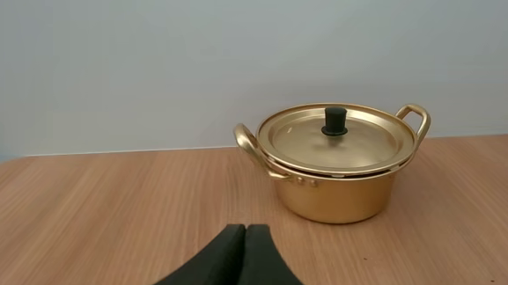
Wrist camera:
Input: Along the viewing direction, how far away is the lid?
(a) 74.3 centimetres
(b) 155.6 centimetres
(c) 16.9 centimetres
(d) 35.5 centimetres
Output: (d)
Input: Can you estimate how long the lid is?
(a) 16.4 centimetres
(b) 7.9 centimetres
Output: (a)
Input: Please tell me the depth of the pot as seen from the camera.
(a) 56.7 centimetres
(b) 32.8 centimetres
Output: (b)
